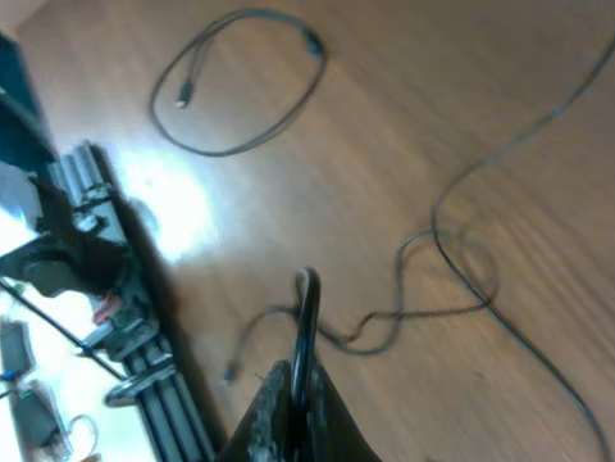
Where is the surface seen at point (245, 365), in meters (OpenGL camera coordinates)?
(-0.062, -0.133, -0.412)

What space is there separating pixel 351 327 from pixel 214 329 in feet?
0.478

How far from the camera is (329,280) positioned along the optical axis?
16.12 inches

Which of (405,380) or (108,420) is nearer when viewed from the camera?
(405,380)

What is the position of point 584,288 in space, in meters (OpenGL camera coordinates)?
(0.227, -0.047, -0.340)

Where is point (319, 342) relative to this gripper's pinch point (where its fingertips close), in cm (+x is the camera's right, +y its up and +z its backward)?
(1.3, -7.0, -29.9)

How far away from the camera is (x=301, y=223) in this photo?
1.436 ft

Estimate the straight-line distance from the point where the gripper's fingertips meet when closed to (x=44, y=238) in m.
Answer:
0.300

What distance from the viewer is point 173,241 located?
482 mm

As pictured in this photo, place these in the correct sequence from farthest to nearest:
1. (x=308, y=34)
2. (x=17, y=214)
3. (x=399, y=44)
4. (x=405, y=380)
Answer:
(x=308, y=34) > (x=399, y=44) > (x=405, y=380) > (x=17, y=214)

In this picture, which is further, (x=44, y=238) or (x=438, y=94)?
(x=438, y=94)

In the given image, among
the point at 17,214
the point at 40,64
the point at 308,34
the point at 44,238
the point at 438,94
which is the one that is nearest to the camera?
the point at 17,214

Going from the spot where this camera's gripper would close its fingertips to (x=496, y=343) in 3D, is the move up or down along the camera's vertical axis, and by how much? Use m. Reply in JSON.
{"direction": "down", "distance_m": 0.059}

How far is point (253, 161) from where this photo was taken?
1.578 feet

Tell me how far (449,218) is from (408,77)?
167mm

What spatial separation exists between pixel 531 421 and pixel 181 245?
0.379 meters

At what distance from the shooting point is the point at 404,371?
0.364 meters

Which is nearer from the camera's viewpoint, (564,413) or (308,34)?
(564,413)

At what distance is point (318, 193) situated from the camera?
17.41 inches

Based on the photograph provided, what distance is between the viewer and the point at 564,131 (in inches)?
15.04

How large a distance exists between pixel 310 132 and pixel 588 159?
0.269 meters

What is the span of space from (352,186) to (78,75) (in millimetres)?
486

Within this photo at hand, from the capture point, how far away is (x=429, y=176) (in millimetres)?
409

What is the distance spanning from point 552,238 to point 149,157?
462 millimetres

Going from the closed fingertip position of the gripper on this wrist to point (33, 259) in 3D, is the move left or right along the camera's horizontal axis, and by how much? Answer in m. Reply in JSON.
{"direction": "left", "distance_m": 0.211}

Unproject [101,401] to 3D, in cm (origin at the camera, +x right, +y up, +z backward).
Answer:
(-22.6, -18.7, -45.2)

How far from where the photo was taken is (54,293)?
13.77 inches
